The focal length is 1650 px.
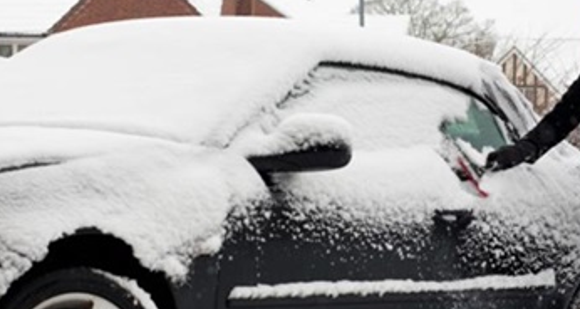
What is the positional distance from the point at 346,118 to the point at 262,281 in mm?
866

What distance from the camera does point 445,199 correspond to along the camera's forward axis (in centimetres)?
600

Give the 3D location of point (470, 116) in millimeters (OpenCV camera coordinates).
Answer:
(702, -147, 6450)

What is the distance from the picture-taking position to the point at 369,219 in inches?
223

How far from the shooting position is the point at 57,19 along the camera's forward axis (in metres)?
46.1

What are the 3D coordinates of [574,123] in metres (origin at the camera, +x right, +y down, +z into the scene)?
(1.11, -0.12, 6.47)

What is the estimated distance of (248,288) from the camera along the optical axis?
207 inches

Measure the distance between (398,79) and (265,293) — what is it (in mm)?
1283

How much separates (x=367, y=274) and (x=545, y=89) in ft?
217

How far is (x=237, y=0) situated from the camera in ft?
160

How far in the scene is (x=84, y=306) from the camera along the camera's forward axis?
4.85 m

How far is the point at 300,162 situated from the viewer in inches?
209

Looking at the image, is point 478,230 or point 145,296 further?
point 478,230

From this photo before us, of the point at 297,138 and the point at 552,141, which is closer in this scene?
the point at 297,138

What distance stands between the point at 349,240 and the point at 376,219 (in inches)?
6.5

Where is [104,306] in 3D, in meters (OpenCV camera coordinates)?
(-0.54, 0.45, 4.85)

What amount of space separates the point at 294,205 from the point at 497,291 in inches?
44.7

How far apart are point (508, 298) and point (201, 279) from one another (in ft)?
5.21

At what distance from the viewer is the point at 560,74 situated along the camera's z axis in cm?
7909

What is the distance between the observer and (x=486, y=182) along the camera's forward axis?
6.29 m
